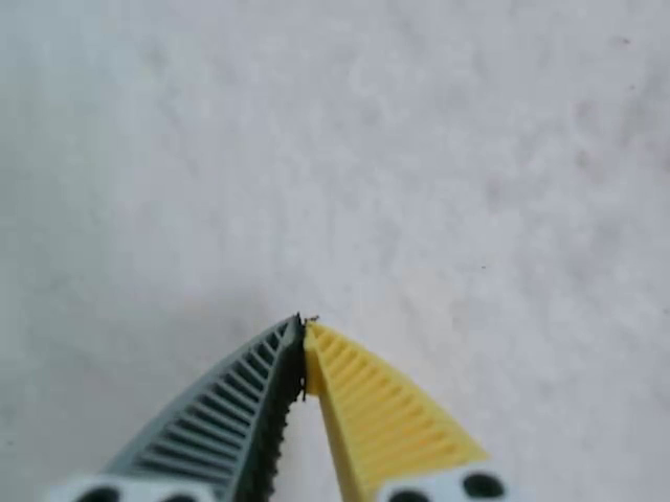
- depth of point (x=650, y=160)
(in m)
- ~0.141 m
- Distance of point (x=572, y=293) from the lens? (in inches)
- ~5.4 in
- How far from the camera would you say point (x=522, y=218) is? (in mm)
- ~141 mm
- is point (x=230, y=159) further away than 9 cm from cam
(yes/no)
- yes
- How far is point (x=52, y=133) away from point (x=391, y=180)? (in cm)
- ~11.2 cm
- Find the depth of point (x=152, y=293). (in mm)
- ~145 mm
